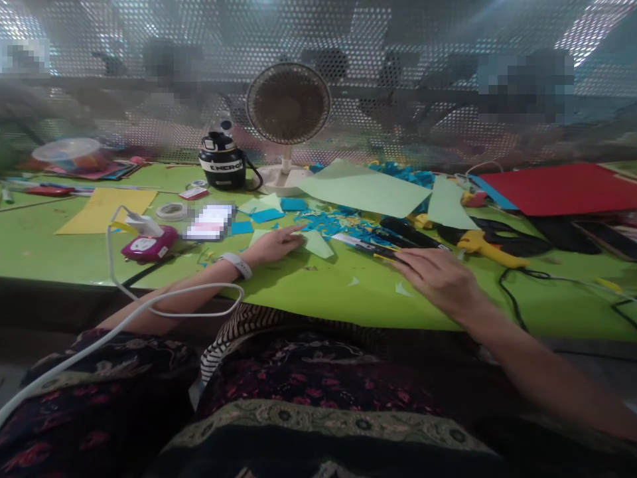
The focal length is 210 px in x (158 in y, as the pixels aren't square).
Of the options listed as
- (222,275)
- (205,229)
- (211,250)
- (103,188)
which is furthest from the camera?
(103,188)

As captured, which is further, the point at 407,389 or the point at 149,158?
the point at 149,158

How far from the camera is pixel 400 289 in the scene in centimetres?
36.5

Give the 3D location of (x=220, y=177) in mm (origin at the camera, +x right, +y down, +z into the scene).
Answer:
(-268, -222, 529)

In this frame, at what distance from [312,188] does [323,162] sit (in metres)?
0.207

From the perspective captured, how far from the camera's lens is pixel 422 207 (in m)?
0.566

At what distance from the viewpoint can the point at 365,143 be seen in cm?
98.6

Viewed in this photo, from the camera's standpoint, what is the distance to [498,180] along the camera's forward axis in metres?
0.718

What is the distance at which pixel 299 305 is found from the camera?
0.314m

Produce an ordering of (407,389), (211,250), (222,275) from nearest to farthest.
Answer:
(407,389) → (222,275) → (211,250)

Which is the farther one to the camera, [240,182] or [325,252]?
[240,182]

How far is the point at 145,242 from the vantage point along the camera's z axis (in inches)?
13.16

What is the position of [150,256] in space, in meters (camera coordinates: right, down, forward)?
(-0.303, 0.041, 0.328)

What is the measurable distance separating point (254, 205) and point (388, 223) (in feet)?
1.058

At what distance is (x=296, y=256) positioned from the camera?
0.395 m

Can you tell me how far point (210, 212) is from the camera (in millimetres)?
476

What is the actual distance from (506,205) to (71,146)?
123.0 cm

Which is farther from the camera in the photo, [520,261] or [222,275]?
[520,261]

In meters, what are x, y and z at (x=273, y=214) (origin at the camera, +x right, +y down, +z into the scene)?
(-0.112, -0.079, 0.500)

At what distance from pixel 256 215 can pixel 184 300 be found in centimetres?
30.4

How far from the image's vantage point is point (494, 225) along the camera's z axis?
574mm

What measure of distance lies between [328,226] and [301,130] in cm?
32.4

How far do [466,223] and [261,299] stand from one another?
0.499 metres
